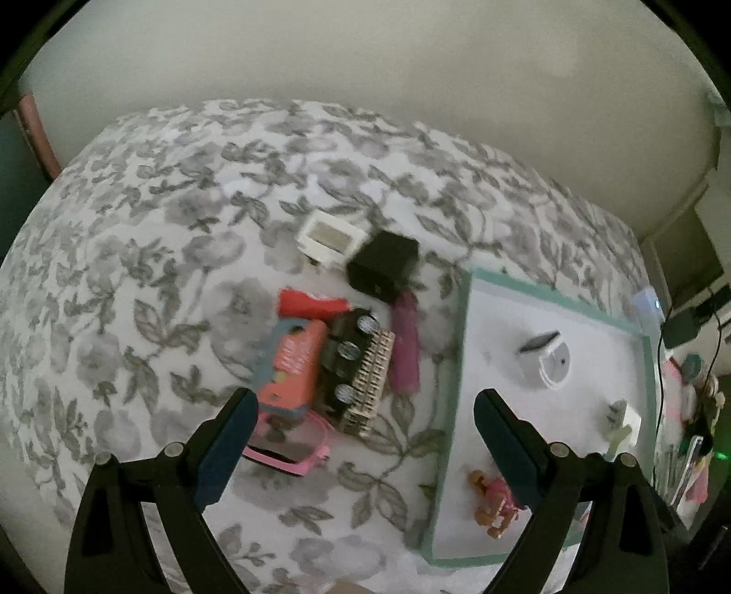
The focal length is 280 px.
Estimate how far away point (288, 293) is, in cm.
20.0
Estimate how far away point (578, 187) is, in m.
0.38
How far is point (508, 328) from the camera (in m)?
0.23
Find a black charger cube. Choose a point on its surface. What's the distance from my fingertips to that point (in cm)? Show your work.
Where the fingertips would meet: at (363, 387), depth ≈ 13.1 cm
Black charger cube: at (382, 267), depth ≈ 20.9 cm
Forward = object depth − fingertip depth = 20.9 − 13.1 = 7.8 cm
Right of the fingertips ≈ 1.4 cm
Down from the fingertips ≈ -7.0 cm
Distance = √(forward² + right² + down²) = √(7.8² + 1.4² + (-7.0)²) = 10.6 cm
